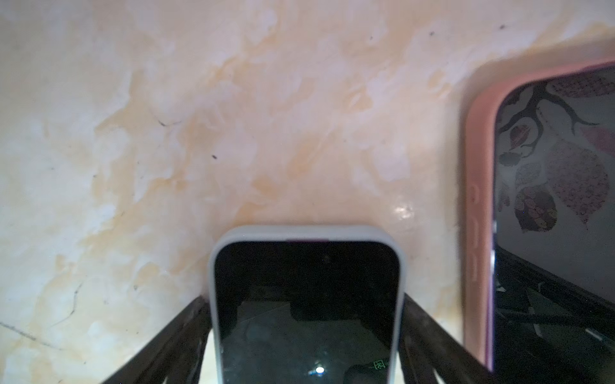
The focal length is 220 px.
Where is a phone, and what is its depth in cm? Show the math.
Location: (306, 287)
Endpoints: (210, 304), (402, 304)
Size in the image = 402 - 210 = 192 px
True size ≈ 7.3 cm
Distance from the camera = focal length · true size / size in the image = 220 · 7.3 / 192 = 8.4 cm
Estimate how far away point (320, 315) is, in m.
0.08
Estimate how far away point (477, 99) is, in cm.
7.7
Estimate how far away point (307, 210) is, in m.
0.09
